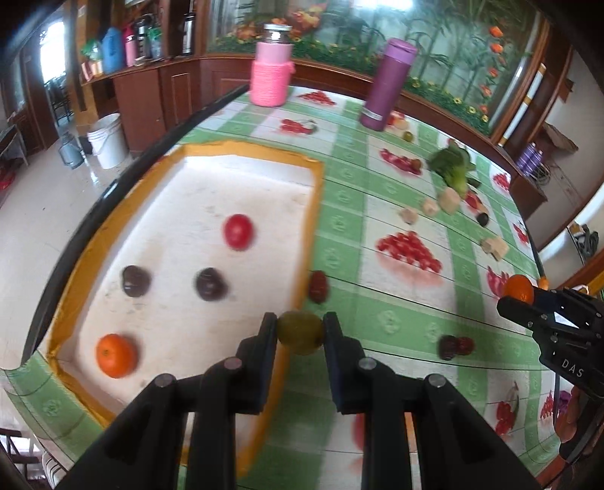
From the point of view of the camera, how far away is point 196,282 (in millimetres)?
173

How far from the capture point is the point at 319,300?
197 mm

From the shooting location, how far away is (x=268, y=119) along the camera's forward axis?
368mm

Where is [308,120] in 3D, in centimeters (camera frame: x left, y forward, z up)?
(-1.9, 38.9, 26.8)

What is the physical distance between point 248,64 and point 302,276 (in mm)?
1297

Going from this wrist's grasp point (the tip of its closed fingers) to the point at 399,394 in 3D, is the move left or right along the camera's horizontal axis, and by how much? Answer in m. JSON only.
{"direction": "right", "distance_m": 0.031}

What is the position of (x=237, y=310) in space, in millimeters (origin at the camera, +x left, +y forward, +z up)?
(50, 184, -42)

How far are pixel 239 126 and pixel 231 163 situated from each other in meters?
0.14

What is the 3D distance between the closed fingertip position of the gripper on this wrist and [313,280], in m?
0.07

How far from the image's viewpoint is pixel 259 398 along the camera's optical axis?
6.3 cm

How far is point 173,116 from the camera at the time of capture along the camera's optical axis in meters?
1.07

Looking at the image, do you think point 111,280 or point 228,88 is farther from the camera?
point 228,88

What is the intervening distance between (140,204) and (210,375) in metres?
0.22

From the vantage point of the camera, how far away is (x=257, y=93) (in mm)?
374

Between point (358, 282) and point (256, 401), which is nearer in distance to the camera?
point (256, 401)

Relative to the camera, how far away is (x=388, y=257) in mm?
242

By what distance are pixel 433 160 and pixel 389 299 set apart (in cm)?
30.8

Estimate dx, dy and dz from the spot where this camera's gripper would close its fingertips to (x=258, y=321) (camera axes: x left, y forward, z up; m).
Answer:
(0.033, 0.051, -0.015)

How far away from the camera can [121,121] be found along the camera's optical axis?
1032 millimetres

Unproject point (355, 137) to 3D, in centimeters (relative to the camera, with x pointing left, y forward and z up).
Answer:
(-10.6, 38.3, 22.8)

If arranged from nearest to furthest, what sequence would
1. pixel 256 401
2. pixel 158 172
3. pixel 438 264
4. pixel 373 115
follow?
pixel 256 401 → pixel 158 172 → pixel 438 264 → pixel 373 115

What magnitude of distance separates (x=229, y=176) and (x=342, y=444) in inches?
11.97

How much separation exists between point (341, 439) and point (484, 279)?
0.29 metres

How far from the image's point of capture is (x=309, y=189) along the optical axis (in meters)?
0.27

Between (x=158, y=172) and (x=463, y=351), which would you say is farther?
(x=158, y=172)

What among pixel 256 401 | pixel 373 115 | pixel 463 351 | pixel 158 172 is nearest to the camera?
pixel 256 401

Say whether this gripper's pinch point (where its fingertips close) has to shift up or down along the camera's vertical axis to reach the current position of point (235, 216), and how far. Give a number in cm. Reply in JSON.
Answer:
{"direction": "up", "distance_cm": 7.4}
